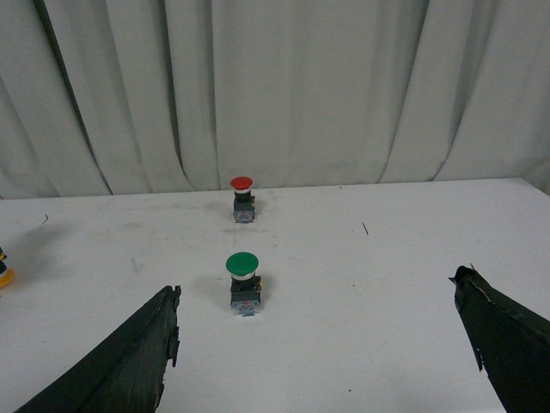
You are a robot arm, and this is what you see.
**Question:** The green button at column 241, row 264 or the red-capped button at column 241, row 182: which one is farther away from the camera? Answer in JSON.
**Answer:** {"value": "red-capped button"}

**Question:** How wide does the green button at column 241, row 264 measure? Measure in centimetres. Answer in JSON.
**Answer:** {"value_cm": 3.7}

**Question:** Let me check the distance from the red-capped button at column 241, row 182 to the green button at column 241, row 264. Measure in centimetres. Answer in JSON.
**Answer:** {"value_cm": 21.4}

